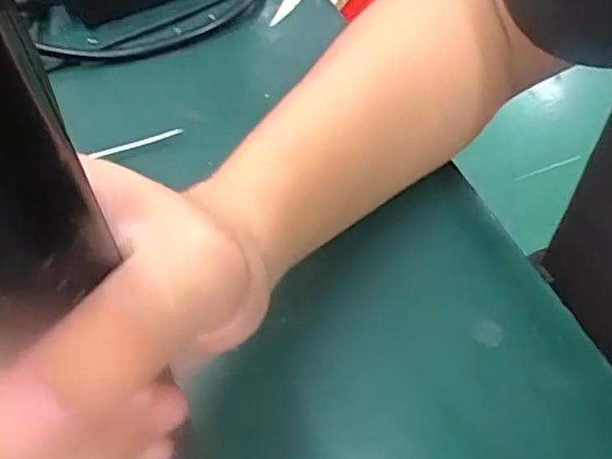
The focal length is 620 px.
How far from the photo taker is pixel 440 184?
325 mm

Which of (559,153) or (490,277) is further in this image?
(559,153)

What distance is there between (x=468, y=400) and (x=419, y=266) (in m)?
0.07

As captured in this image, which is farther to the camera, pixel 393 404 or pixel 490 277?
pixel 490 277

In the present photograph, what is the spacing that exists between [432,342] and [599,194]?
0.432ft

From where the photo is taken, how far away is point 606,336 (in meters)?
0.34

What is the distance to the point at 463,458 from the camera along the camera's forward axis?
25.9 centimetres

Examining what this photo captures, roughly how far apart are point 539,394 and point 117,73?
0.30 metres

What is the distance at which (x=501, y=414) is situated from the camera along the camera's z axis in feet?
0.88

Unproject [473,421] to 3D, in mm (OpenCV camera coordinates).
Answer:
(74, 85, 268)

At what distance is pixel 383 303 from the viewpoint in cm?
29.8

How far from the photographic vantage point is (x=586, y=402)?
0.27 m

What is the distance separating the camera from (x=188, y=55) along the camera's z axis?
0.39 meters

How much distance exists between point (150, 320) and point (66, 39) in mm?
316

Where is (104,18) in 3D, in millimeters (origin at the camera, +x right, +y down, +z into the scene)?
(-126, -132, 399)

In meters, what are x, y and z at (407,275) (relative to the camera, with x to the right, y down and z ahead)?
(0.051, 0.023, 0.306)

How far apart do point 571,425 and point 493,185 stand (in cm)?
30.9

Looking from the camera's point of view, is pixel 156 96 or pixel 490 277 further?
pixel 156 96

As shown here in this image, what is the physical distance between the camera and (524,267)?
0.32 m

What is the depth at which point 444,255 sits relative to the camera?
0.31m

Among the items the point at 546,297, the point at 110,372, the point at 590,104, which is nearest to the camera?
the point at 110,372

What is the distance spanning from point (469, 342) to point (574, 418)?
0.182ft

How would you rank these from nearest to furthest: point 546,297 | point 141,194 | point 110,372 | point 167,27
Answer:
1. point 110,372
2. point 141,194
3. point 546,297
4. point 167,27
